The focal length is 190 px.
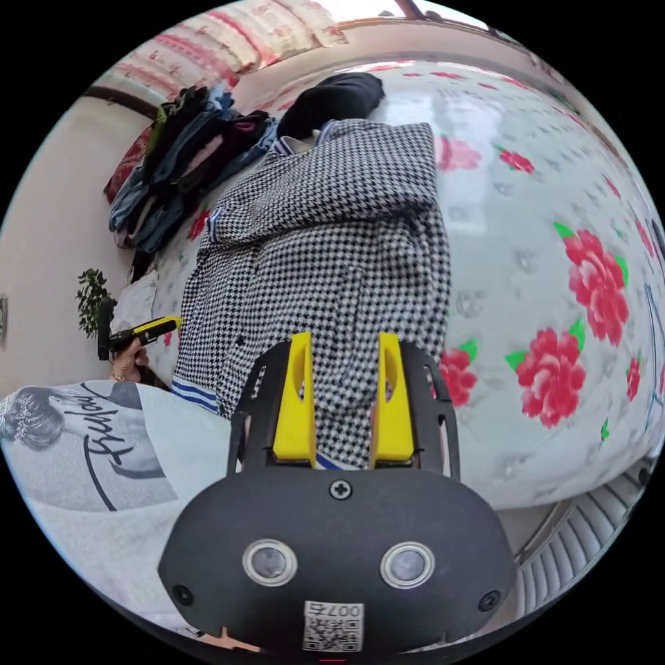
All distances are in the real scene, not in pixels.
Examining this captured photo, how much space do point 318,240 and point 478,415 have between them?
0.32 m

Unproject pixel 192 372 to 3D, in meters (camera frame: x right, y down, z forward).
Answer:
(-0.317, 0.073, 0.379)

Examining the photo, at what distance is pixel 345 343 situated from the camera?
0.26 metres

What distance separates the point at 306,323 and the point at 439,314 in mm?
175

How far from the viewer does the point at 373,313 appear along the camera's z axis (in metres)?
0.24

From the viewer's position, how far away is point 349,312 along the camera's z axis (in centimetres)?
25.6

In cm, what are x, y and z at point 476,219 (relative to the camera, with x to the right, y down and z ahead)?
(22.0, -18.2, 20.8)

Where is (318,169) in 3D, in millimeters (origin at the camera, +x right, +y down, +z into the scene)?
(-20, -287, 251)

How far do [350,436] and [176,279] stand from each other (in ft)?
2.53

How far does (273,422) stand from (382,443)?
0.137 ft

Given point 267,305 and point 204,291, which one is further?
point 204,291

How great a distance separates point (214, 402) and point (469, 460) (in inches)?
17.72

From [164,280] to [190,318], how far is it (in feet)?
1.57

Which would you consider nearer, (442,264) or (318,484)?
(318,484)

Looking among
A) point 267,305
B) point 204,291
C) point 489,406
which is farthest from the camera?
point 204,291

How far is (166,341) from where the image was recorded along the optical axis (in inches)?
21.64

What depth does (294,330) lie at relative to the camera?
27.2cm

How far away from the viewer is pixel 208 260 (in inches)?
16.38

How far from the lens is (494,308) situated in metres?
0.19

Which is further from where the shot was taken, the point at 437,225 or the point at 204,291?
the point at 204,291

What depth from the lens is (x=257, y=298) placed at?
1.025ft

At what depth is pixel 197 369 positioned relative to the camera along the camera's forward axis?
1.225 ft

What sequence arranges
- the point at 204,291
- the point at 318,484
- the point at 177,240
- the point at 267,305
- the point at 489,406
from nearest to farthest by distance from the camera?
the point at 318,484 < the point at 489,406 < the point at 267,305 < the point at 204,291 < the point at 177,240
